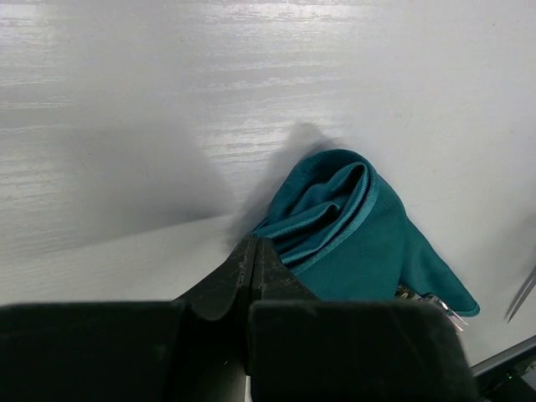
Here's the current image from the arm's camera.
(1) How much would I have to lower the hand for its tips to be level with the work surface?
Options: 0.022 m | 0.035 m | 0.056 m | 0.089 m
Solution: 0.022 m
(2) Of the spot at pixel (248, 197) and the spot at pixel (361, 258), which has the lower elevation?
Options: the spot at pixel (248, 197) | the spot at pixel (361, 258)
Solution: the spot at pixel (248, 197)
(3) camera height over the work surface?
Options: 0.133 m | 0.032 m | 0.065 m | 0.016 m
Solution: 0.133 m
